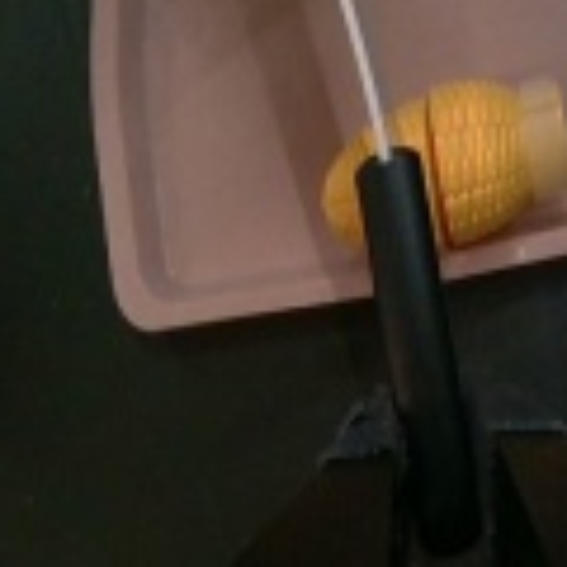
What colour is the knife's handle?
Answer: Black.
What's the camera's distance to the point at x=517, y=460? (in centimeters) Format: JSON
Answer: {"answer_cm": 10.5}
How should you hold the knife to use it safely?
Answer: Firmly by the handle, blade pointing away from people.
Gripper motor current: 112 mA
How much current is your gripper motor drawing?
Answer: My gripper motor is drawing 112 mA.
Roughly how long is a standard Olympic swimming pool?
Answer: 50 metres.
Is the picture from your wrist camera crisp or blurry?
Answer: It's rather blurry, and the scene is also dimly lit.
